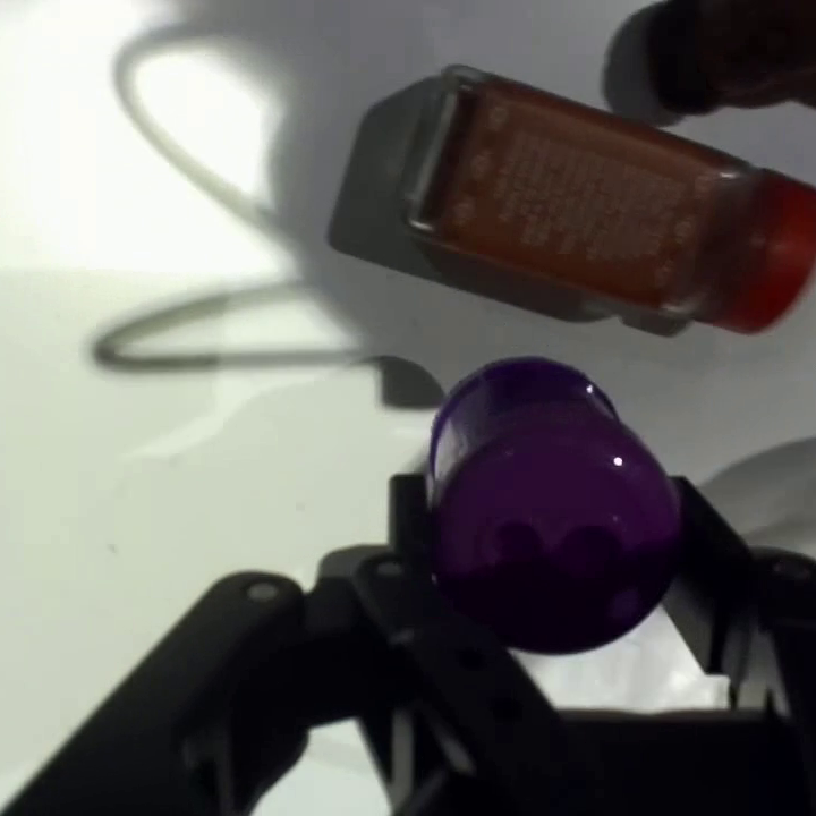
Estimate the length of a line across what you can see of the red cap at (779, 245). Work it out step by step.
Physical size ≈ 4.0 cm
Edge pixels: (749, 332), (802, 184)
Size in the image = √((802 − 749)² + (332 − 184)²) = 157 px
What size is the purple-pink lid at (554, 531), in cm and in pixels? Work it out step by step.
Physical size ≈ 6.0 cm
Edge pixels: (549, 361), (558, 653)
Size in the image = √((558 − 549)² + (653 − 361)²) = 292 px
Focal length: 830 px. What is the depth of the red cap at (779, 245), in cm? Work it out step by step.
Depth = focal length × physical size ÷ size in the image = 830 × 4.0 ÷ 157 = 21.1 cm
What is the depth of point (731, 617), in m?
0.131
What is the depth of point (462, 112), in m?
0.197
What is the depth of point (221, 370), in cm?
26.1
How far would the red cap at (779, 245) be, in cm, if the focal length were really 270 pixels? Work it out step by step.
Depth = focal length × physical size ÷ size in the image = 270 × 4.0 ÷ 157 = 6.9 cm
